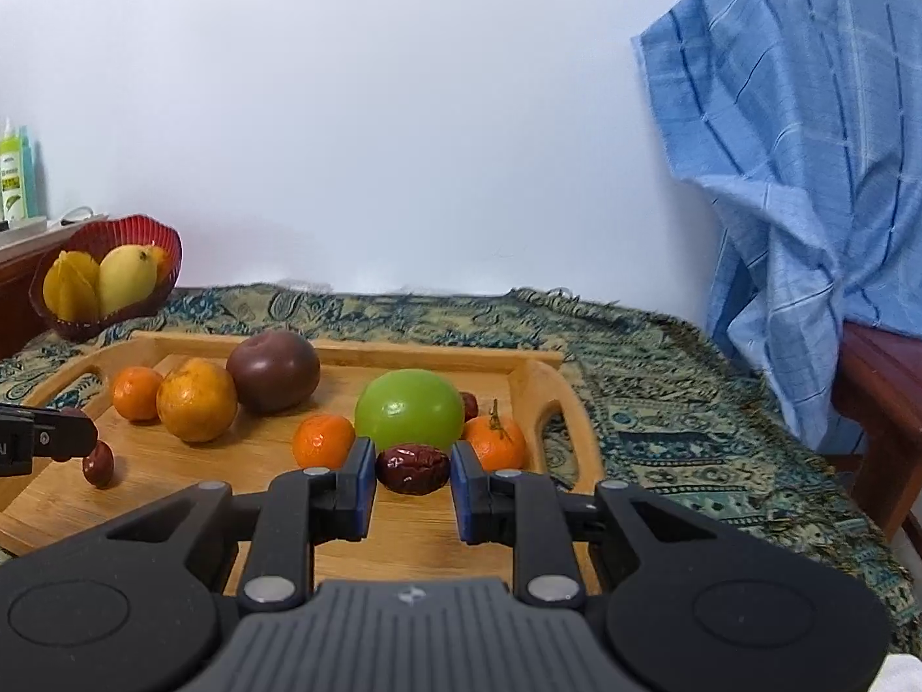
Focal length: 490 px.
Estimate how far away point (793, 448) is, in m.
0.290
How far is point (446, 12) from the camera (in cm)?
56.7
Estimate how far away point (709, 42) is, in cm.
49.0
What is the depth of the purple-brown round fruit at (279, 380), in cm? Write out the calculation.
Actual size ≈ 5.4 cm
Edge pixels: (260, 333), (290, 407)
Size in the image = √((290 − 260)² + (407 − 333)²) = 80 px
Depth = focal length × actual size / size in the image = 490 × 5.4 / 80 = 33.1 cm
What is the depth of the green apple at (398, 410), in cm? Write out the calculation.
Actual size ≈ 5.7 cm
Edge pixels: (355, 410), (463, 411)
Size in the image = √((463 − 355)² + (411 − 410)²) = 108 px
Depth = focal length × actual size / size in the image = 490 × 5.7 / 108 = 25.9 cm
